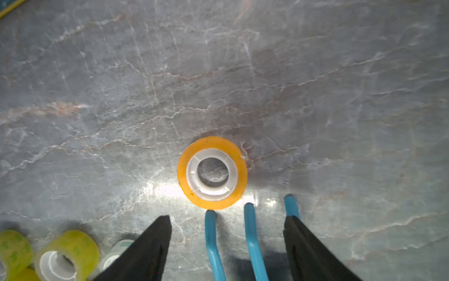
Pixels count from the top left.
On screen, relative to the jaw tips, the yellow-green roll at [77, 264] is lower.
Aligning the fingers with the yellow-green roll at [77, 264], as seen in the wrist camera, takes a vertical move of 6.4cm down.
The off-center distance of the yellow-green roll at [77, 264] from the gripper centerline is 12.8cm to the left.
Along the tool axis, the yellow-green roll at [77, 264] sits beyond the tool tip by 1.1cm.
